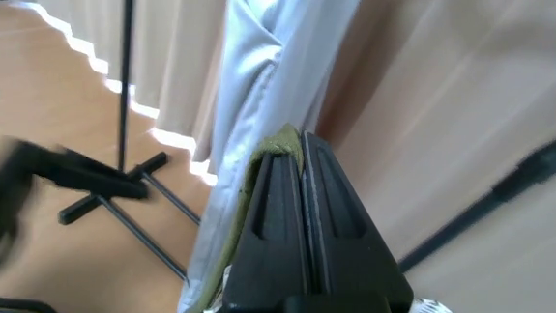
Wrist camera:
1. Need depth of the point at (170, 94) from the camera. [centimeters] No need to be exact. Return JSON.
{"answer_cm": 90}
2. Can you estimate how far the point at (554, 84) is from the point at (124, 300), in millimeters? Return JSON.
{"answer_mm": 984}
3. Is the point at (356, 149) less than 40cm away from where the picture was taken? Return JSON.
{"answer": false}
